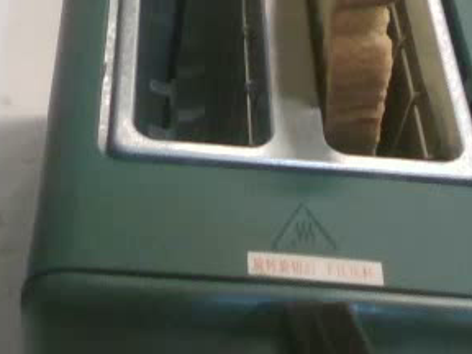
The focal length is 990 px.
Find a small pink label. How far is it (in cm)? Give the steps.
Position in the image: (318, 269)
Endpoints: (248, 262), (382, 274)
Span in the image = sqrt((382 - 248)^2 + (274 - 262)^2) = 135 px
True span: about 3.0 cm
Distance = focal length * true span / span in the image = 990 * 3.0 / 135 = 22.0 cm
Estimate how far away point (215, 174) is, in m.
0.238
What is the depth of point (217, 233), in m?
0.226
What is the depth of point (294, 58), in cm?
26.9
